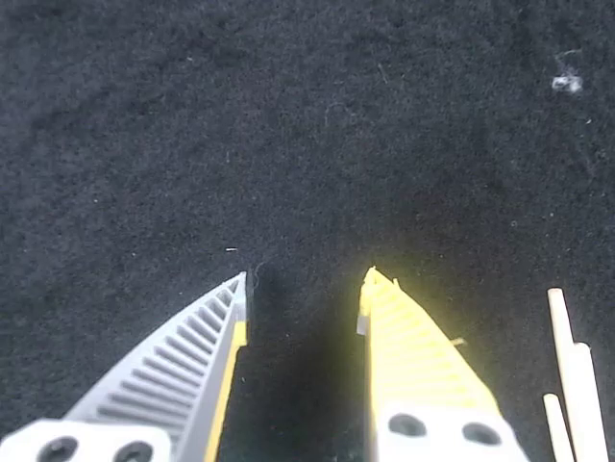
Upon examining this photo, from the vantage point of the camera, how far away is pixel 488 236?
0.144m

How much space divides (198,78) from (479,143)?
8.8 centimetres

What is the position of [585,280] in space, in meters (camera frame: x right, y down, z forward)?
(0.101, 0.019, 0.153)

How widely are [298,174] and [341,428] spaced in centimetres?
8.2

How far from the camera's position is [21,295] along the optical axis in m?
0.120

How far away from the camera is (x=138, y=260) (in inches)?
4.89

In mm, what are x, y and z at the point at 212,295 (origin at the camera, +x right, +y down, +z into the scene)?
(-22, 18, 114)

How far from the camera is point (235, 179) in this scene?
127mm

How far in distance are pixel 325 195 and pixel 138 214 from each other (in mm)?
54

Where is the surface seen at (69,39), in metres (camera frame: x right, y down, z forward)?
(-0.059, -0.048, 0.114)

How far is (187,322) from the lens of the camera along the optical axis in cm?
10.4

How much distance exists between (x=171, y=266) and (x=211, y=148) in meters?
0.036

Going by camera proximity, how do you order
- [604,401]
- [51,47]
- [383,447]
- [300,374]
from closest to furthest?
[383,447] < [51,47] < [300,374] < [604,401]

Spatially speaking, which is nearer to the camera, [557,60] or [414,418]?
[414,418]

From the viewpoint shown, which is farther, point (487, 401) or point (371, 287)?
point (371, 287)

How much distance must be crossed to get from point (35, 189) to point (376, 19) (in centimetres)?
10.6

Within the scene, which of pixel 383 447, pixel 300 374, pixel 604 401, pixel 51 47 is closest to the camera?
pixel 383 447

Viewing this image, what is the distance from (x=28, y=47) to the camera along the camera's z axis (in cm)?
11.3

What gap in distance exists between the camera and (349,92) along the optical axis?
5.11 inches

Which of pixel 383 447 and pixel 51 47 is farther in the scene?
pixel 51 47

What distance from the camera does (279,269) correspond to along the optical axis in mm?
132

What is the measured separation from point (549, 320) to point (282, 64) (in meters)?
0.124

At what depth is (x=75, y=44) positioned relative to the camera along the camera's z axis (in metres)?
0.115
